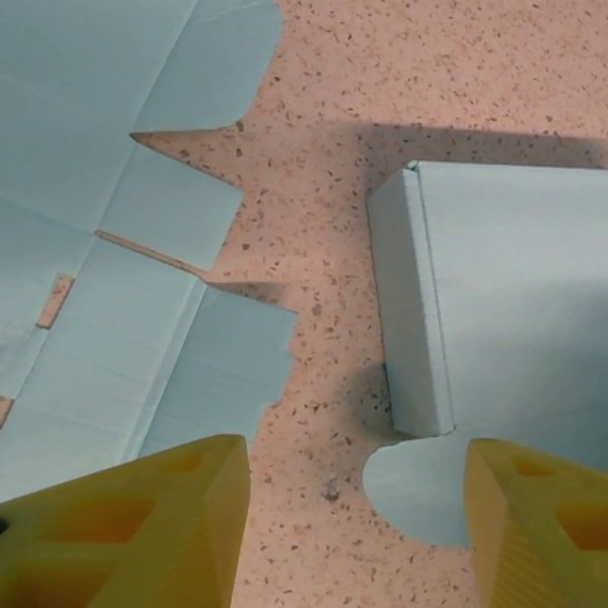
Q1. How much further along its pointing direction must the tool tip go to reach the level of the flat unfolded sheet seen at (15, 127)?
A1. ~0.137 m

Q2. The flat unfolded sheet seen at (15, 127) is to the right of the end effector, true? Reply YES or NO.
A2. NO

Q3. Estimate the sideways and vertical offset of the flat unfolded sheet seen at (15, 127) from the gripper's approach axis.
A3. 0.127 m left / 0.021 m up

